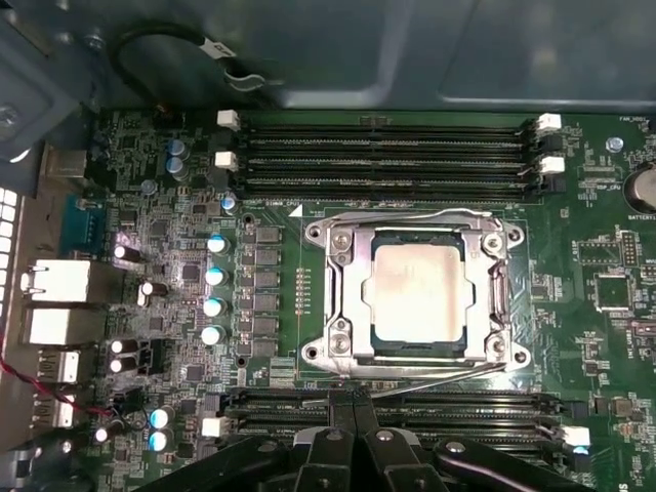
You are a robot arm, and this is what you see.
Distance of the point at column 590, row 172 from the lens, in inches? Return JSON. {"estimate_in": 7.7}
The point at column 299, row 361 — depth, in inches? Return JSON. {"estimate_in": 7.3}
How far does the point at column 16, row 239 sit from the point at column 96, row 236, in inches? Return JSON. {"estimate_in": 1.4}
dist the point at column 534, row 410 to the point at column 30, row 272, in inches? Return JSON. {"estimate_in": 8.6}
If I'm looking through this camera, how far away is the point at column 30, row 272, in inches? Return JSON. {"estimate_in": 6.4}
